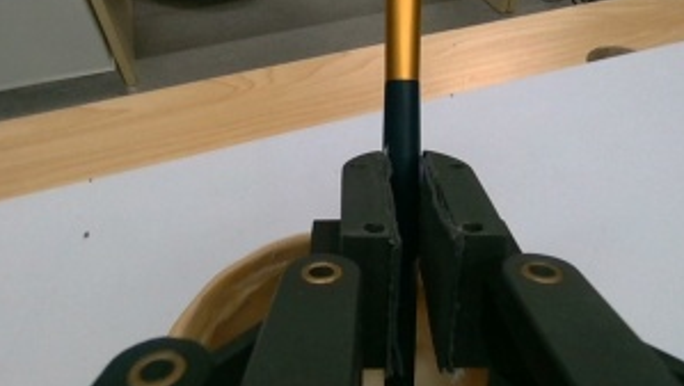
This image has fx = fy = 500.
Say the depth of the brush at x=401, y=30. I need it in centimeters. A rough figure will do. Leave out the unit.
10
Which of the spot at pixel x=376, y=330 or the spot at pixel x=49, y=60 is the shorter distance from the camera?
spot at pixel x=376, y=330
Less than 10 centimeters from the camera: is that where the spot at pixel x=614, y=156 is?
Nope
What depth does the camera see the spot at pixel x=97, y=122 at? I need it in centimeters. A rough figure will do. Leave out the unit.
31
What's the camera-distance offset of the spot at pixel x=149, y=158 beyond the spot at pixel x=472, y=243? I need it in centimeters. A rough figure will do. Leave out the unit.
21
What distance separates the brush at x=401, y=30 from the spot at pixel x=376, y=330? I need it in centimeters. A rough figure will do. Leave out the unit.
6
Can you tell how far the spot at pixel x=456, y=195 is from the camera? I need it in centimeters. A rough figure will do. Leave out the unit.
9
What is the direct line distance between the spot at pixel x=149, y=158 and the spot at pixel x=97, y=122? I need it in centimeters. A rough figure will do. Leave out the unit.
6
